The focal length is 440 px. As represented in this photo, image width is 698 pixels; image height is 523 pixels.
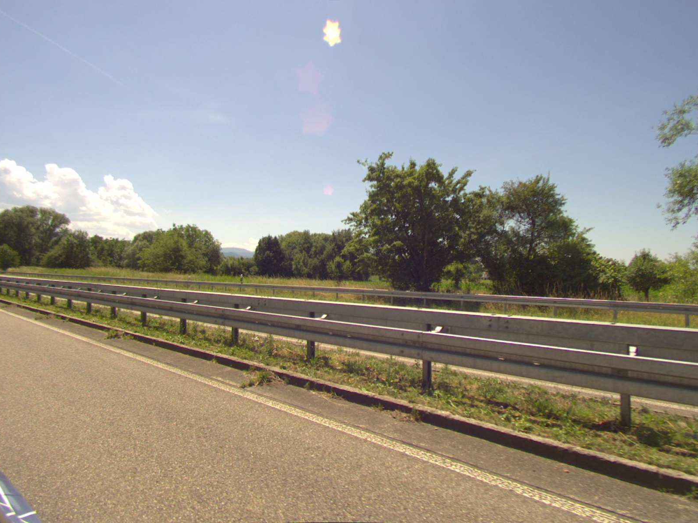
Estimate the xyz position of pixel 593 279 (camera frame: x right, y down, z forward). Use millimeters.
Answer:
(10772, 768, 19490)

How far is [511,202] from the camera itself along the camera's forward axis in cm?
2138

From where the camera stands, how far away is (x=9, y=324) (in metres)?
10.9

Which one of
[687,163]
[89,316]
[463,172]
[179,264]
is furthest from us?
[179,264]

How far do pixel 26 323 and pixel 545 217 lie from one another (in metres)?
20.1

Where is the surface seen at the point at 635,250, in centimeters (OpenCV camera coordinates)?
(2354, -89, 3637)

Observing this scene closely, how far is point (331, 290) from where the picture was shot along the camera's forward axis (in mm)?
25295

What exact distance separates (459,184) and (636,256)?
21.8m

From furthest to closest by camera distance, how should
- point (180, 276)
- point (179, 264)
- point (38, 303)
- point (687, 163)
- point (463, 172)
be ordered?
point (179, 264) > point (180, 276) > point (463, 172) > point (687, 163) > point (38, 303)

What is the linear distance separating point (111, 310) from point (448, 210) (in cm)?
1658

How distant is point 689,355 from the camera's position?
3.81 m

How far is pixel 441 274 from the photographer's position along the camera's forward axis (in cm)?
2489

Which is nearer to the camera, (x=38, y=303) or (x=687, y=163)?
(x=38, y=303)

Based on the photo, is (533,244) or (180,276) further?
(180,276)

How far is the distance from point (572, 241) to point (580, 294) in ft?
13.2

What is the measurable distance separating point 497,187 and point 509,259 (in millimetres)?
3810

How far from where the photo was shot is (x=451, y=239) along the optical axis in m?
24.2

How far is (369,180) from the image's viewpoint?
1000 inches

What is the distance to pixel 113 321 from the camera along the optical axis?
10485mm

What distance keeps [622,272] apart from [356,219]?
578 inches

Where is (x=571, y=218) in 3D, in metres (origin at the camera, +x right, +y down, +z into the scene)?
(10.58, -2.01, 20.96)

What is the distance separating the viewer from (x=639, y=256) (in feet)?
118

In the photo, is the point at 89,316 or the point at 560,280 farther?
the point at 560,280
